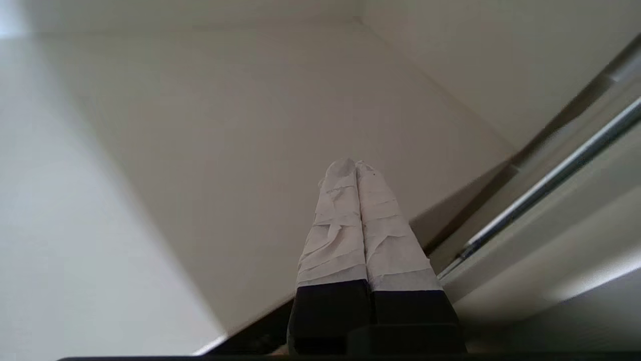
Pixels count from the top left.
Find the depth of the spot at pixel (448, 87). 64.2 cm.
Say the depth of the spot at pixel (450, 86). 64.1 cm.
How far is the spot at pixel (450, 86) from the spot at pixel (448, 87)? 0.3 cm.
